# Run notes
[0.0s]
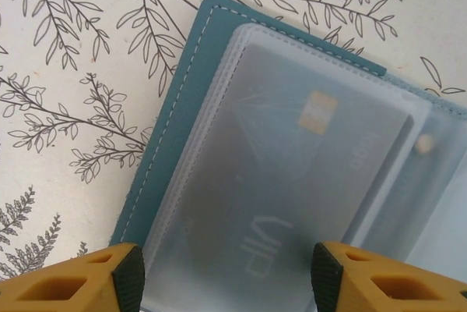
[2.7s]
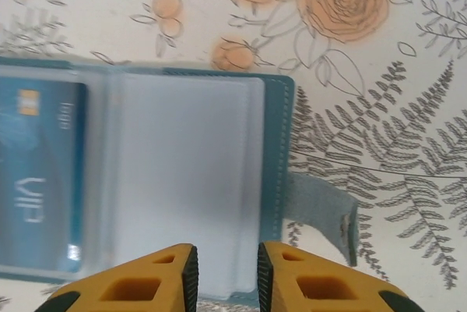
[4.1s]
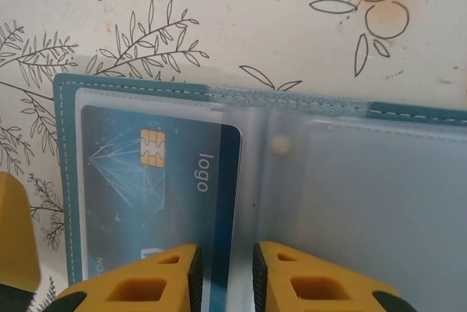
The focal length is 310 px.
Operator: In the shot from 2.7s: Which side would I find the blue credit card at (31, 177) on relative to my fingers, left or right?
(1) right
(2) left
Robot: (2)
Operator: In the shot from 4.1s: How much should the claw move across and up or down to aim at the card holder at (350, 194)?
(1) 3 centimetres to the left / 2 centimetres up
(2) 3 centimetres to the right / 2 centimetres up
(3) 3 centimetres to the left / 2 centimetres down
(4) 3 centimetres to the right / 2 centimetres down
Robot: (2)
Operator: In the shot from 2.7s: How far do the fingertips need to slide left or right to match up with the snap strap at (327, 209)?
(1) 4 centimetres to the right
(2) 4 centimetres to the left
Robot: (1)
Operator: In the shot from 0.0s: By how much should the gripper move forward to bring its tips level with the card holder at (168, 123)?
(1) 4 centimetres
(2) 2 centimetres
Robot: (2)
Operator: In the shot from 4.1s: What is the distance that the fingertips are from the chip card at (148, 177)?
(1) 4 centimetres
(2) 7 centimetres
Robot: (1)
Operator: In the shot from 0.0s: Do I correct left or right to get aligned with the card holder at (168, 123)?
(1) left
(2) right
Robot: (1)
